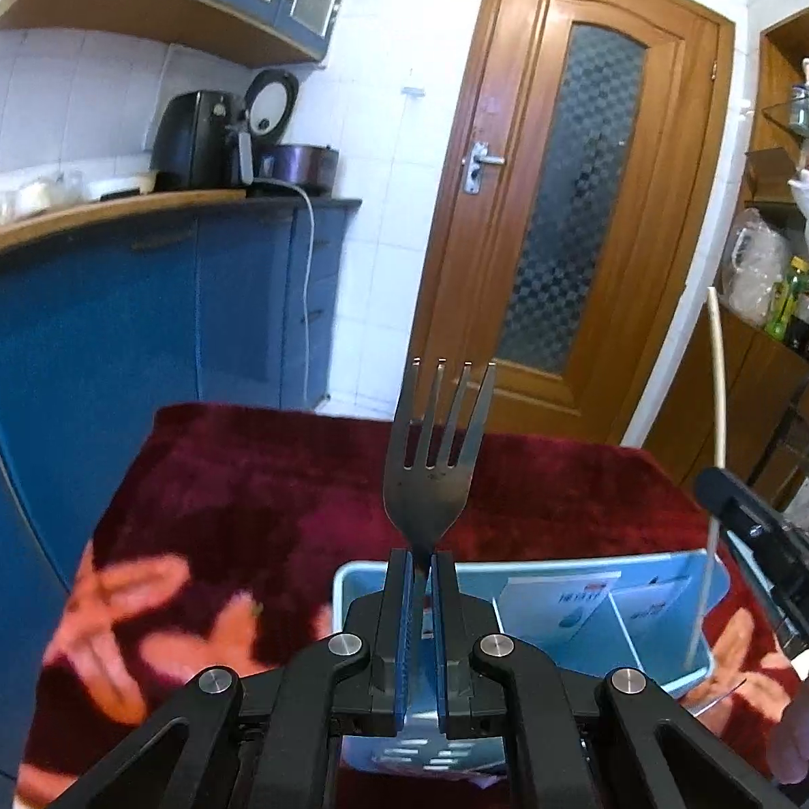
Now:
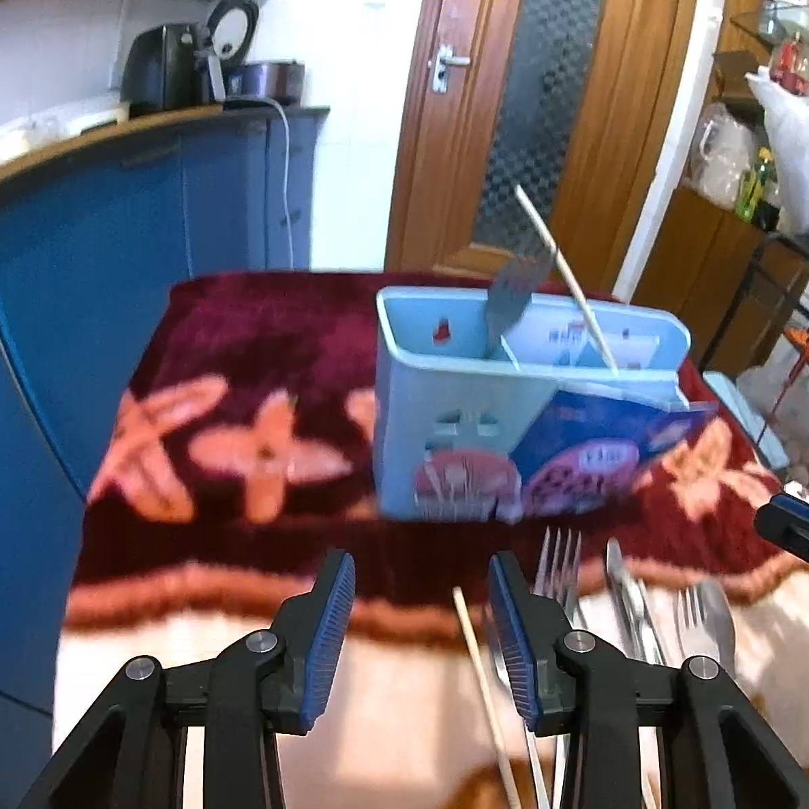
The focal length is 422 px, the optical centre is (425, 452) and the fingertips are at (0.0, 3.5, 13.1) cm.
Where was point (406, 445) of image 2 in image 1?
[362, 744]
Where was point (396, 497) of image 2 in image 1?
[354, 758]
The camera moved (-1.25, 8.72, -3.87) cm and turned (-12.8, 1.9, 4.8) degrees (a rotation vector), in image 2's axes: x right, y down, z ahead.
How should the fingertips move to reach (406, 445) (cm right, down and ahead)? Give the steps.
In image 1: (362, 744)
Lens distortion: too large to triangulate
Depth ≈ 19.5 cm
Right of the camera = (x - centre x) · depth / focal length = (406 - 425) · 19.5 / 422 = -0.9 cm
Down from the camera = (y - centre y) · depth / focal length = (445 - 452) · 19.5 / 422 = -0.3 cm
Offset = (right, down, depth) - fingertips = (-0.9, -0.3, 19.5) - (0.0, 3.5, 13.1) = (-0.9, -3.8, 6.4) cm
Between the fingers? no
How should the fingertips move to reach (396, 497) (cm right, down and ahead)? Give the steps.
In image 1: (354, 758)
Lens distortion: too large to triangulate
Depth ≈ 22.8 cm
Right of the camera = (x - centre x) · depth / focal length = (396 - 425) · 22.8 / 422 = -1.6 cm
Down from the camera = (y - centre y) · depth / focal length = (497 - 452) · 22.8 / 422 = 2.4 cm
Offset = (right, down, depth) - fingertips = (-1.6, 2.4, 22.8) - (0.0, 3.5, 13.1) = (-1.6, -1.1, 9.7) cm
Between the fingers? no
